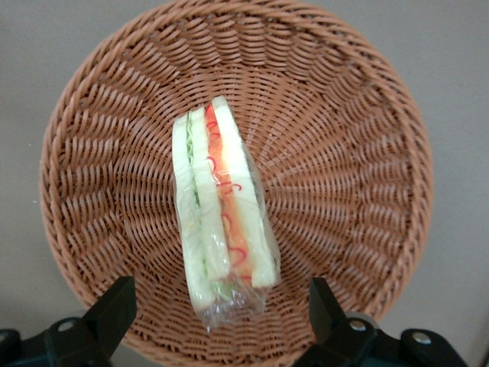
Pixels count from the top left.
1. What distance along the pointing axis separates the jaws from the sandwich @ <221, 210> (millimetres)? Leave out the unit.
13
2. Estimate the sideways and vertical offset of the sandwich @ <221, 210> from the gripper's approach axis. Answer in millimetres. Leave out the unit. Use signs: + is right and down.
[-2, -37]
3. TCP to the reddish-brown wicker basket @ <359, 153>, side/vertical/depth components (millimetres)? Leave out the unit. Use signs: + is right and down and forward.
[+108, -66, +99]
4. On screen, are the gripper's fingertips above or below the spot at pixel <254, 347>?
Above
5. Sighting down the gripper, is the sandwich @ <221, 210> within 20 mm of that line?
No
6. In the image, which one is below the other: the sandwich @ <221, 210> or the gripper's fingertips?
The gripper's fingertips
